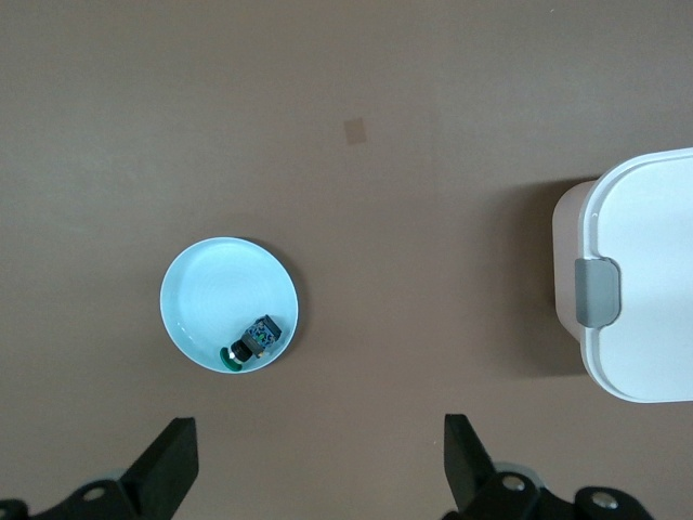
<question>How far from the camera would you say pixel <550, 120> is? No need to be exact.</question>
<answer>Roughly 50 centimeters</answer>
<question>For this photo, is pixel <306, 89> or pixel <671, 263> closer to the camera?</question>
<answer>Pixel <671, 263></answer>
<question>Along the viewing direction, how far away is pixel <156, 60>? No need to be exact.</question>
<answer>Roughly 52 centimeters</answer>
